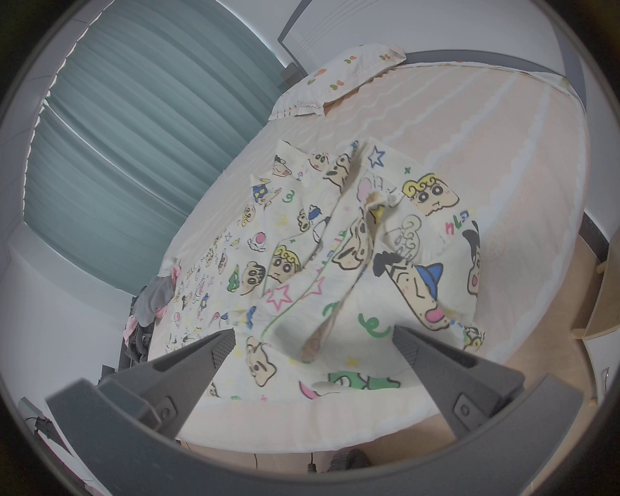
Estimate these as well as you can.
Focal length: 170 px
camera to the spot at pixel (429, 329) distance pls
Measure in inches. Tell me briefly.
Somewhere near 2.8 in.
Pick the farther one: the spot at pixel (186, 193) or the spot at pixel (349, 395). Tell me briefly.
The spot at pixel (186, 193) is farther.
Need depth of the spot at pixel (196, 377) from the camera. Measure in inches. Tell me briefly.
Its depth is about 2.0 in.
